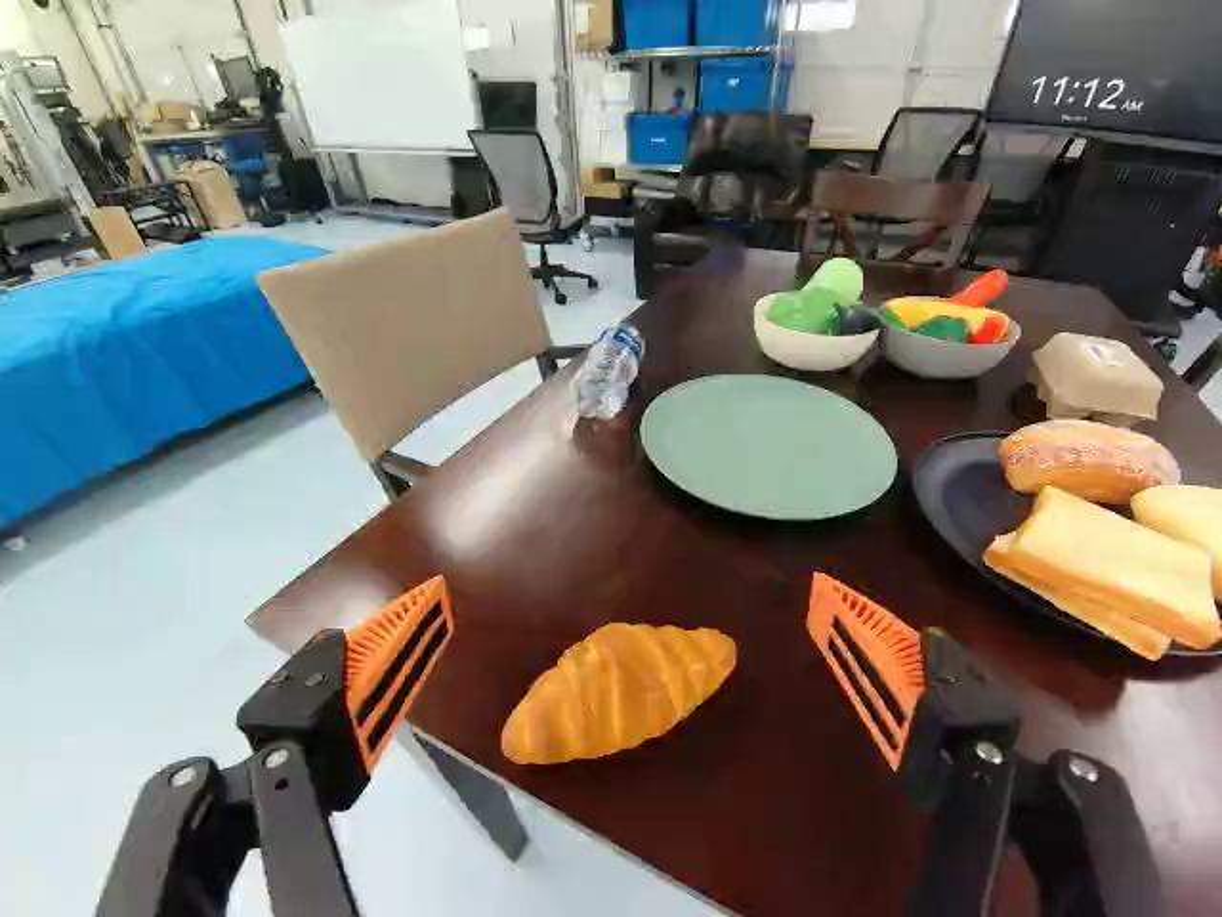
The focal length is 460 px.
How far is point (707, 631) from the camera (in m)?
0.29
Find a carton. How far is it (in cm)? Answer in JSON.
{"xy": [1093, 377], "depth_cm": 48.2}
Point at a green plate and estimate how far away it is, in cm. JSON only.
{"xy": [768, 444], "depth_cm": 48.6}
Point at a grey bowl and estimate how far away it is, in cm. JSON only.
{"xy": [957, 358], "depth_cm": 55.2}
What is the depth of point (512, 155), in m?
2.15
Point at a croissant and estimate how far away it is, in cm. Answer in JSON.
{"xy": [619, 692], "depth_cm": 24.5}
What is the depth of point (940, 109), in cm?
237.0
